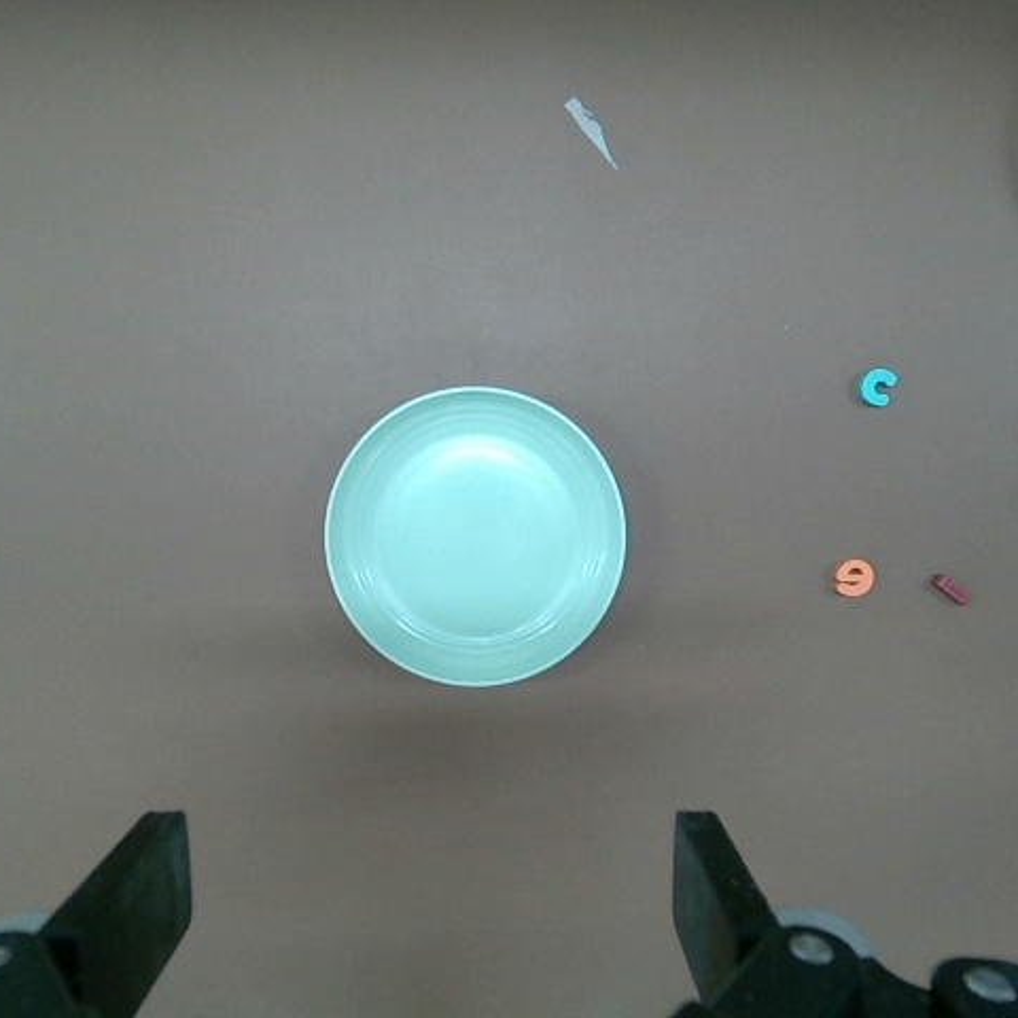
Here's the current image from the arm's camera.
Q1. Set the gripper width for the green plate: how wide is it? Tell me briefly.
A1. 19.6 centimetres

